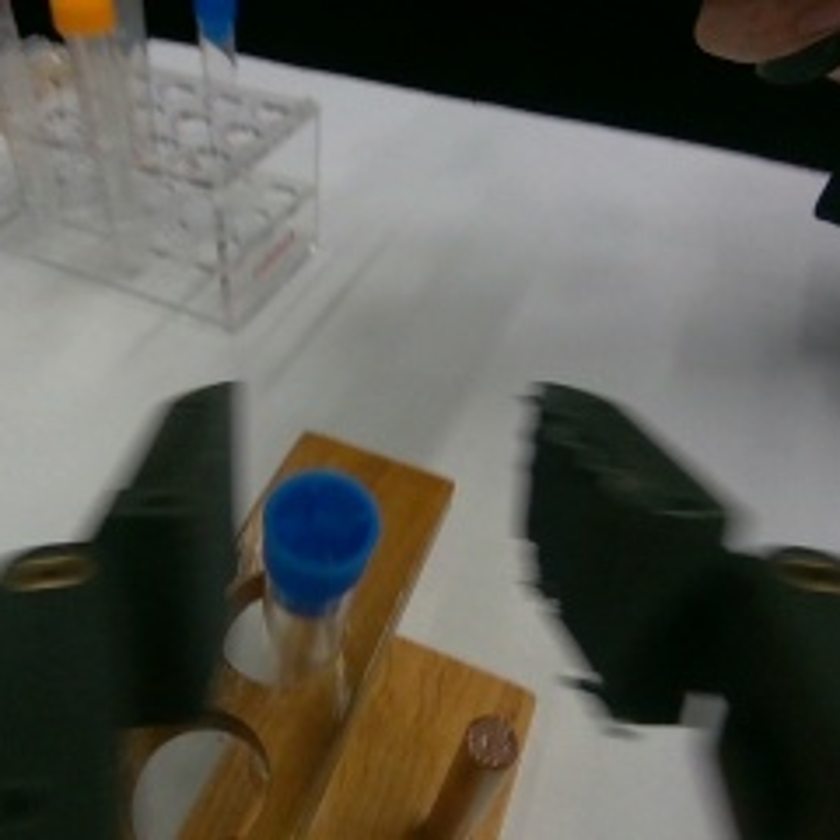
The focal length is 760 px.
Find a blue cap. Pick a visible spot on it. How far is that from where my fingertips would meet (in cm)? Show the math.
Where the fingertips would meet: at (379, 471), depth ≈ 11.4 cm
Blue cap: at (323, 516), depth ≈ 10.8 cm
Ahead = object depth − fingertip depth = 10.8 − 11.4 = -0.6 cm
Right of the fingertips ≈ -0.8 cm
Down from the fingertips ≈ 0.6 cm
Total distance = √(ahead² + right² + down²) = √((-0.6)² + (-0.8)² + 0.6²) = 1.2 cm
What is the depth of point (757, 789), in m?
0.060
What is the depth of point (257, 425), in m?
0.289
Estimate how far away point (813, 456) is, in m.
0.279
